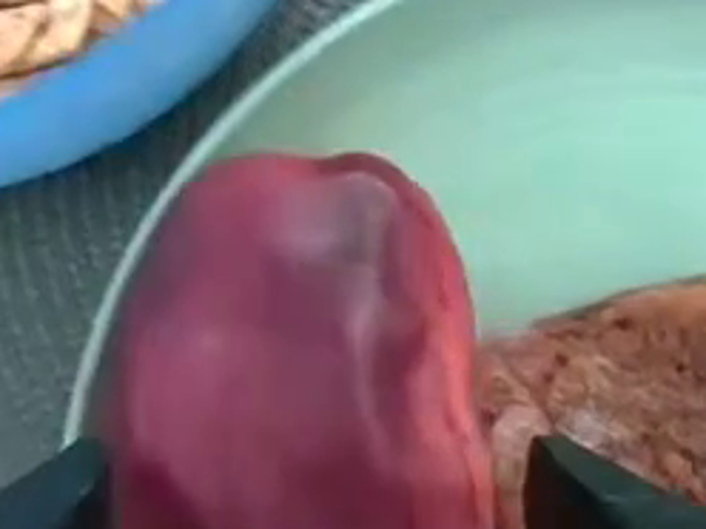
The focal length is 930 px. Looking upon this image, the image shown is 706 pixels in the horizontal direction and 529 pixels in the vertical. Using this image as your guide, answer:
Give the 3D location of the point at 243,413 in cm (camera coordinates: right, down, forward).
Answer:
(-1.4, 1.9, 11.8)

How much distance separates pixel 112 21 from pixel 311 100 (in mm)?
45

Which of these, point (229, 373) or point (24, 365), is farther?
point (24, 365)

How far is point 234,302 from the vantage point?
0.122 m

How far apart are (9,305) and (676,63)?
0.138 m

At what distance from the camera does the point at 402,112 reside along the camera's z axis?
0.559 feet

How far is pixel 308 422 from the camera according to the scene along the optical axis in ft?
0.383

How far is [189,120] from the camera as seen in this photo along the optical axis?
0.628ft

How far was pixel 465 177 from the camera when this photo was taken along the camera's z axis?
17.9 cm

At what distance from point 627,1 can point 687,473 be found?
0.270ft

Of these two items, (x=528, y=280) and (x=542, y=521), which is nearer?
(x=542, y=521)

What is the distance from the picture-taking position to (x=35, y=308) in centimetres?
18.5

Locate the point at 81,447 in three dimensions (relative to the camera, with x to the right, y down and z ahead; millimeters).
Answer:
(-31, 21, 102)

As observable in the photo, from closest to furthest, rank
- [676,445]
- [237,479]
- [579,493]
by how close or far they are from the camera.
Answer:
[579,493], [237,479], [676,445]

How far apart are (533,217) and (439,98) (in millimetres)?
30

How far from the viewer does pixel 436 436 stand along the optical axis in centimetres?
11.9

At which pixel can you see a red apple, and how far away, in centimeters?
(288, 439), 11.7 centimeters

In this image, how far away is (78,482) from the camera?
0.293 ft
